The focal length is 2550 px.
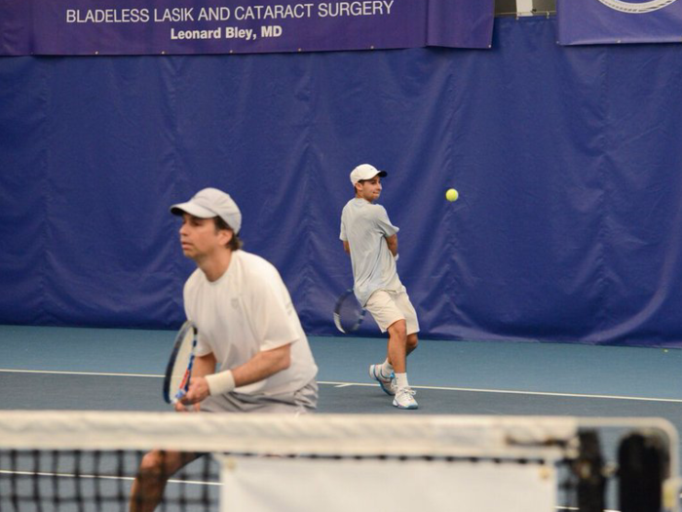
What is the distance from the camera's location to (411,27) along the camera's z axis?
24.4 metres

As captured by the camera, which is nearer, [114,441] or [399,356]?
[114,441]

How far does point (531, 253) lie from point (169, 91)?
4398 mm

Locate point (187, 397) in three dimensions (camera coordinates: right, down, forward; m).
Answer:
(-0.52, 0.48, 8.71)

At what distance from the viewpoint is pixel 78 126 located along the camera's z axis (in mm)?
26719

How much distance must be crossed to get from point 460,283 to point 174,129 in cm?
365

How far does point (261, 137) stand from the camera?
2556 centimetres

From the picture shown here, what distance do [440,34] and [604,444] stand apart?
10.7 m

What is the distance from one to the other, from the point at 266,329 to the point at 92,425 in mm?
2957

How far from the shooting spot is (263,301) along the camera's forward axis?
8.81m

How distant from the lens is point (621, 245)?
23516 millimetres

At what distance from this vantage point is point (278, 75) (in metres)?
25.4

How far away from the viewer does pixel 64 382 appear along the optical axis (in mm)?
19312

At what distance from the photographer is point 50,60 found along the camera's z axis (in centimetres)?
2675

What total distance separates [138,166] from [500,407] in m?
10.0

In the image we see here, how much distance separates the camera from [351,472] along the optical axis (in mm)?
5187

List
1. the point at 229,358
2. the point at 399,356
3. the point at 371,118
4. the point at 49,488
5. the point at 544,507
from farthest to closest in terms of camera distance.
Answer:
the point at 371,118, the point at 399,356, the point at 49,488, the point at 229,358, the point at 544,507

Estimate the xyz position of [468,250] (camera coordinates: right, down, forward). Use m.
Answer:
(1.22, -0.06, 24.37)

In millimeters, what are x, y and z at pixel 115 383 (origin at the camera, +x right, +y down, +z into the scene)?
(-1700, 962, 19203)

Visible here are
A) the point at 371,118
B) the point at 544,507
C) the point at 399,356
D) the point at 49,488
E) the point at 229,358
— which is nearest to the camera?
the point at 544,507

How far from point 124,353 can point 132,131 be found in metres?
3.98

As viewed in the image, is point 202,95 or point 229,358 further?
point 202,95

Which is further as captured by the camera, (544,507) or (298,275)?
(298,275)
